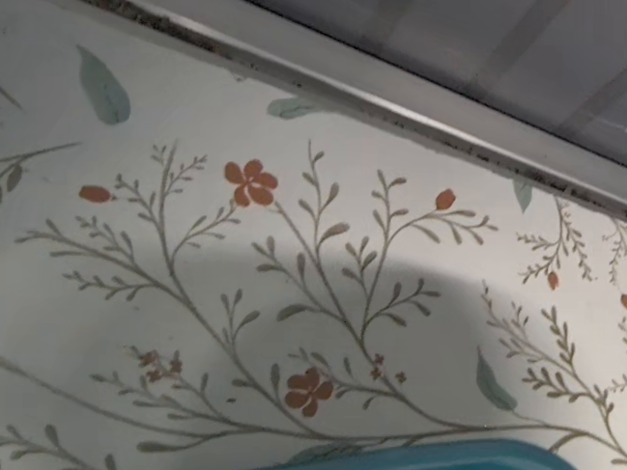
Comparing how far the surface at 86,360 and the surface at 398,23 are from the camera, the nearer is the surface at 86,360.
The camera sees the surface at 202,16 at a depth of 0.30 m.
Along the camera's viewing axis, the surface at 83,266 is 0.24 m out.
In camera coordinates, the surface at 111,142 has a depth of 0.26 m.
